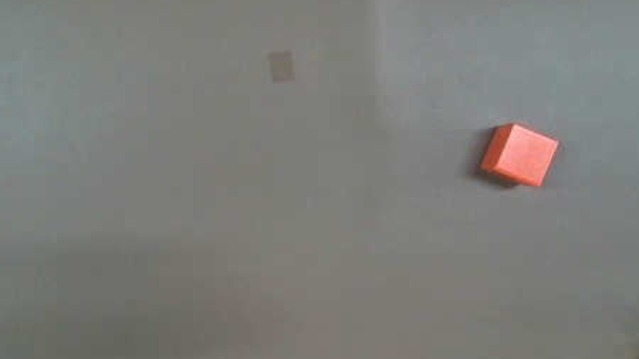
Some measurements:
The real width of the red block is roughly 5.9 cm.
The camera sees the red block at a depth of 54.1 cm.
